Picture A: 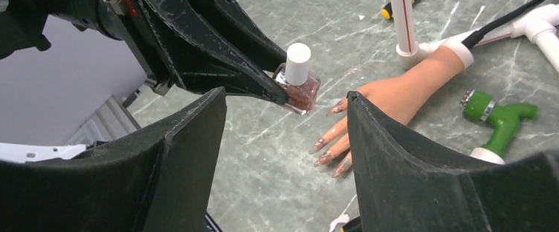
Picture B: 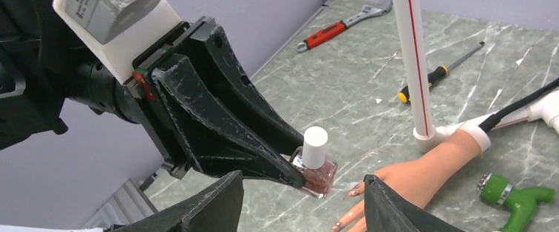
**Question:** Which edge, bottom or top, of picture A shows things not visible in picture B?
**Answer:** bottom

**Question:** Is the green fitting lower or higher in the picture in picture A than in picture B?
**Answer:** higher

